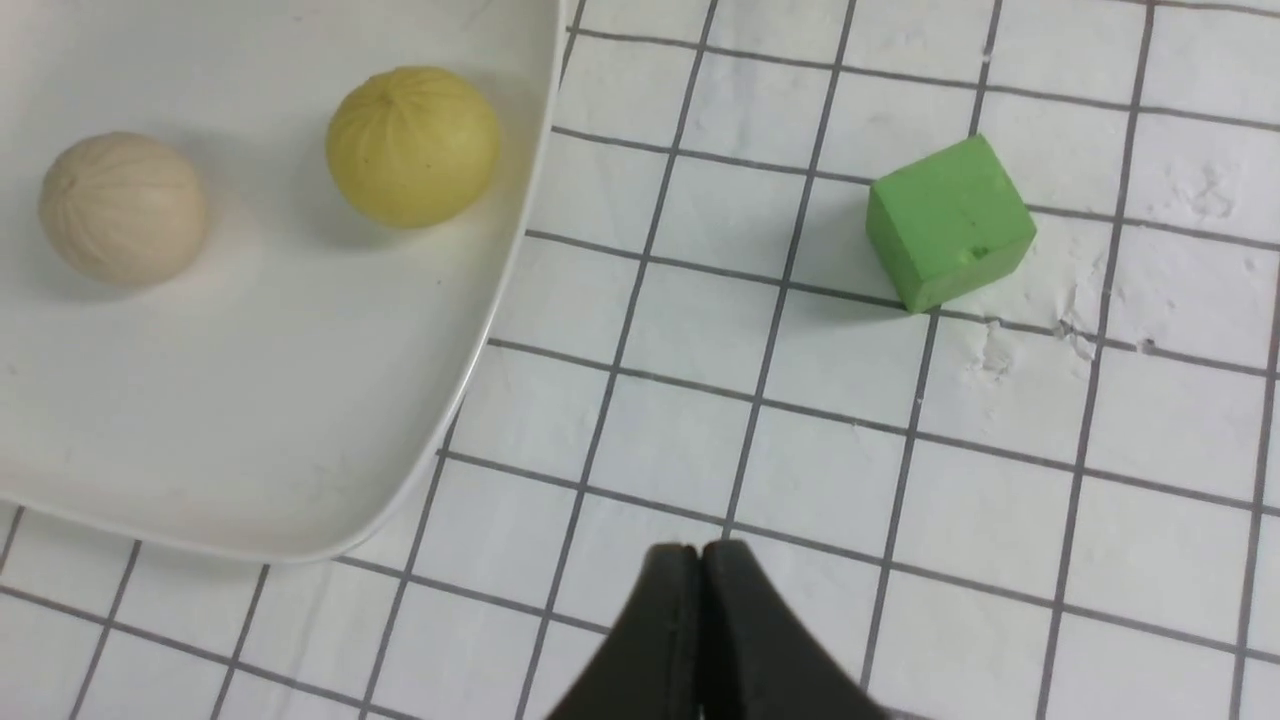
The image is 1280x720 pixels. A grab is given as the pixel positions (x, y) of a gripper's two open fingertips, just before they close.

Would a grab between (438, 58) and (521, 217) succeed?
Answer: Yes

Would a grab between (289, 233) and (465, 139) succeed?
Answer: No

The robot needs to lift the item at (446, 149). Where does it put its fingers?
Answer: [[343, 242], [519, 91]]

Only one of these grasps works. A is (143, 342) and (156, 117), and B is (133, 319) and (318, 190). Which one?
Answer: A

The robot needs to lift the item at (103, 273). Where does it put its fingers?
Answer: [[92, 314], [210, 137]]

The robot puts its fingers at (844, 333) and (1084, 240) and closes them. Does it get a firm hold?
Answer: Yes

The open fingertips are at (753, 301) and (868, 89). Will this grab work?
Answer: No

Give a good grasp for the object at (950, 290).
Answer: [[890, 161], [998, 333]]

